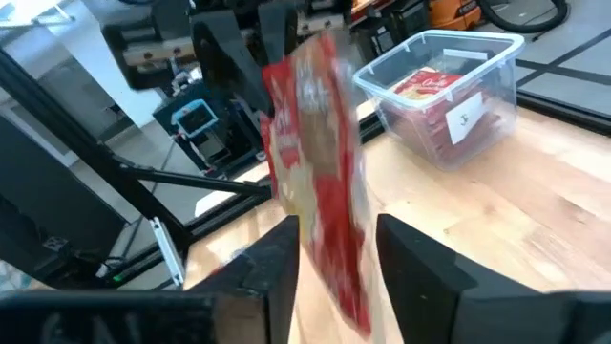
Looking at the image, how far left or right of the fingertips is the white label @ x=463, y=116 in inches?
8.6 in to the right

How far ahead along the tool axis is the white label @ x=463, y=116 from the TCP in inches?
About 14.0 in

